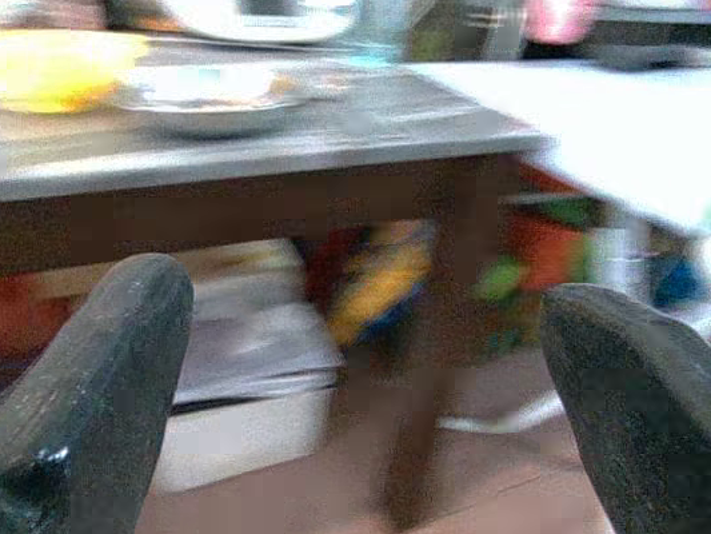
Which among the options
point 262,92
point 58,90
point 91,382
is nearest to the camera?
point 91,382

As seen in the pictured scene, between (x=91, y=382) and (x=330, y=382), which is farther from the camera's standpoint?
(x=330, y=382)

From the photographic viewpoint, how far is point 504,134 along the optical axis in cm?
55.4

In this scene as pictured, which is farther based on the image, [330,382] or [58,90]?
[330,382]

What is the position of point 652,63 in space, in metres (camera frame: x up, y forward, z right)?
(0.338, 0.917, 0.494)

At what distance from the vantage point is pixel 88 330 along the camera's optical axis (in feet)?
0.233

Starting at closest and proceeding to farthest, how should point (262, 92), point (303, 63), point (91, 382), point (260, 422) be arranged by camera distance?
point (91, 382) < point (262, 92) < point (303, 63) < point (260, 422)

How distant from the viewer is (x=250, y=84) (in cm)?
54.3

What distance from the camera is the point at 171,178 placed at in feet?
1.376

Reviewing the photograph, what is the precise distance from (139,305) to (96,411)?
0.020 metres

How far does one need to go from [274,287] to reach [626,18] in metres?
0.795

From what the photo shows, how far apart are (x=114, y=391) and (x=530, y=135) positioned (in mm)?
553

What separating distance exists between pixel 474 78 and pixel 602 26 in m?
0.342

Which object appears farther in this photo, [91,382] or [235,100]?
[235,100]

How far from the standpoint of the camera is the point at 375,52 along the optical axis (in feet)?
2.545

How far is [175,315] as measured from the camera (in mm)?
89

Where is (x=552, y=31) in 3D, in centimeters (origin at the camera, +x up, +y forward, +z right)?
(36.5, 84.8, 30.5)

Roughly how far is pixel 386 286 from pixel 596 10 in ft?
2.025

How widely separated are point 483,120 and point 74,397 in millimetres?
580

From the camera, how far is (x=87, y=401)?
6.1 centimetres

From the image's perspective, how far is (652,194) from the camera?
1.639 feet

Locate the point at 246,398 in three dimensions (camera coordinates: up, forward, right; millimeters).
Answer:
(-218, 898, -182)

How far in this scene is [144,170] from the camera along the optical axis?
408mm
